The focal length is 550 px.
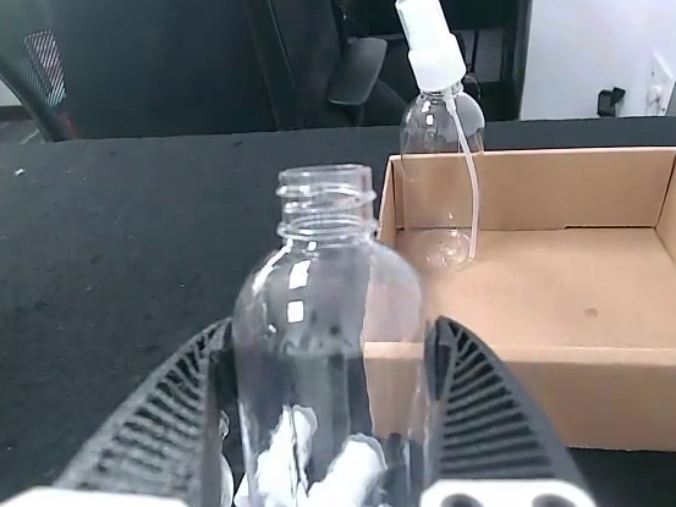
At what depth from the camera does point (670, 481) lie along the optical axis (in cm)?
21.1

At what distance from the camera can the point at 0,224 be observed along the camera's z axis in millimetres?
452

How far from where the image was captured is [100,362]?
308 millimetres

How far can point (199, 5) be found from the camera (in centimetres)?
70.2

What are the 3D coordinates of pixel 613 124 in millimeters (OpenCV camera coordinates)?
(210, -99, 424)

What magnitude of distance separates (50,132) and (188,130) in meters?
0.23

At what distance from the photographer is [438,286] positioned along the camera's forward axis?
316 millimetres

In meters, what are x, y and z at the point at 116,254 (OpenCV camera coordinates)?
(-0.156, 0.001, 0.389)

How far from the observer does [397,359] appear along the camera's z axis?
0.11 metres

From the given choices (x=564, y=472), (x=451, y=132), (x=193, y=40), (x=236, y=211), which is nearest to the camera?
(x=564, y=472)

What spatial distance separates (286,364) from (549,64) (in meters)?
1.75

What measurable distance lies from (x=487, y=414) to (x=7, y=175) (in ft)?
1.82

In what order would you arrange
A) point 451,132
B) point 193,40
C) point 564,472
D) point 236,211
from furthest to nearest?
point 193,40 → point 236,211 → point 451,132 → point 564,472

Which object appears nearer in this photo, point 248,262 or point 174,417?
point 174,417

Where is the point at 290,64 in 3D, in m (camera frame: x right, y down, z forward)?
(-0.068, -0.271, 0.784)

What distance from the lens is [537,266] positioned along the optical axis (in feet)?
1.04

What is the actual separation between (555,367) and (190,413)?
0.15 m

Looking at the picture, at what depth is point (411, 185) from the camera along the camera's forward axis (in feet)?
1.01

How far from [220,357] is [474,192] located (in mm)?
223

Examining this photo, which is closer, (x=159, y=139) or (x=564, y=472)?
(x=564, y=472)

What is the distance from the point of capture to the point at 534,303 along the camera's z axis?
0.969 feet

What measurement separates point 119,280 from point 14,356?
74 millimetres

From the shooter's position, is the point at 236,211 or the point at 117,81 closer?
the point at 236,211
